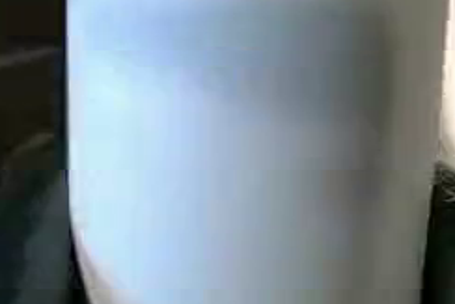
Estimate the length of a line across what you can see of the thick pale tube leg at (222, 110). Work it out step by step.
Physical size: about 3.9 cm
Edge pixels: (69, 110), (437, 110)
Apparent size = 437 - 69 = 368 px
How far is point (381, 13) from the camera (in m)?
0.067
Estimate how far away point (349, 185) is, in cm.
7.0
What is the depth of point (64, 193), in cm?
8.4
